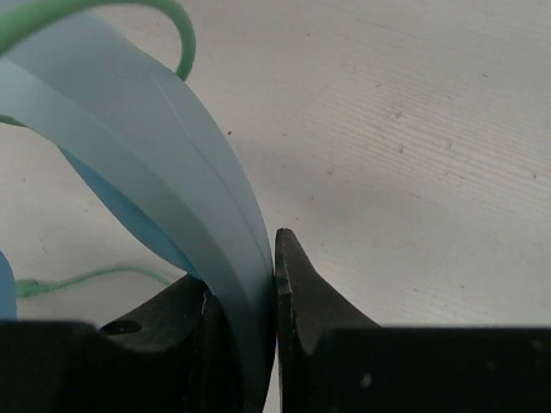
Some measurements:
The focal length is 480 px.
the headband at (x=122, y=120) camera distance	7.3 cm
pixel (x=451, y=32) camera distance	29.6 cm
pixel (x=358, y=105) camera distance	31.3 cm
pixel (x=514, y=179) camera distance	29.5 cm
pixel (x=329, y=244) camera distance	32.4 cm
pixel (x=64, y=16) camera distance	7.7 cm
